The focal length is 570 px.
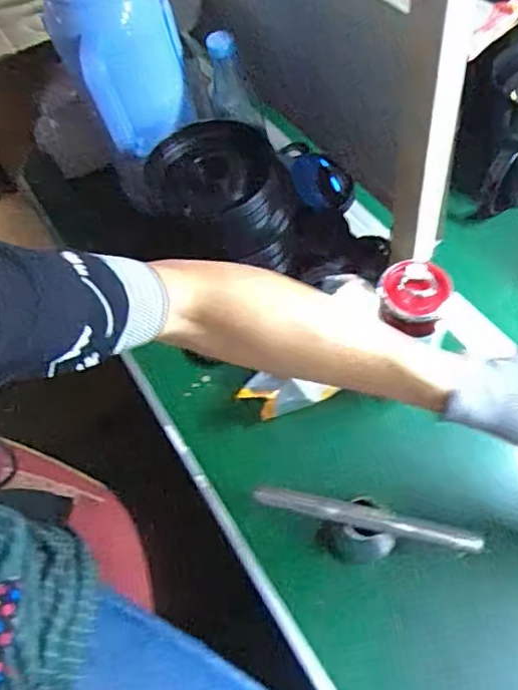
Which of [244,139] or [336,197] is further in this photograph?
[336,197]

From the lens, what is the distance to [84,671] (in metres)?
0.51

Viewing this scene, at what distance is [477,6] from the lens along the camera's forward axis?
422mm

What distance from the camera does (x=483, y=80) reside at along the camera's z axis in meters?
0.66

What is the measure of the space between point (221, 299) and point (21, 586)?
0.31 meters

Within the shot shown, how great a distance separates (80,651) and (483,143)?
0.70 metres

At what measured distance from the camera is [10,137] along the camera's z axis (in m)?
0.79

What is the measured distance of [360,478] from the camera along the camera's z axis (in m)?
0.64

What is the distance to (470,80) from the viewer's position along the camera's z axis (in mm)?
656

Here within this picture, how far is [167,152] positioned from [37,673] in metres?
0.48

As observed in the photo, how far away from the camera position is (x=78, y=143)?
78.5 cm

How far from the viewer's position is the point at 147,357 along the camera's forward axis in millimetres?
674

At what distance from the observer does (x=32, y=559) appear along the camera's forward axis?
53.7 cm

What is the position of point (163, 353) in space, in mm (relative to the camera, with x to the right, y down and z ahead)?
(-109, 8, 675)

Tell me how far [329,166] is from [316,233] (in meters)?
0.09

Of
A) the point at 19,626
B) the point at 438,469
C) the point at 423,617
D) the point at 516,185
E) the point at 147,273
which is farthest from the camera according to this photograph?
the point at 516,185

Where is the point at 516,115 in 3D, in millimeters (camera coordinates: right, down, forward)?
(316, -282, 661)

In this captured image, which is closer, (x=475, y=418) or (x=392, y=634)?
(x=475, y=418)

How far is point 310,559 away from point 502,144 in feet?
1.79

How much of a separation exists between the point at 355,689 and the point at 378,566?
10.5 cm

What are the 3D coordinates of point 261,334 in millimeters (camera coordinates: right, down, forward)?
(2, -8, 397)

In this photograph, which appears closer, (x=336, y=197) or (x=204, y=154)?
(x=204, y=154)

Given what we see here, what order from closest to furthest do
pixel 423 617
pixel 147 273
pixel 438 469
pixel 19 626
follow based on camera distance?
pixel 147 273
pixel 19 626
pixel 423 617
pixel 438 469
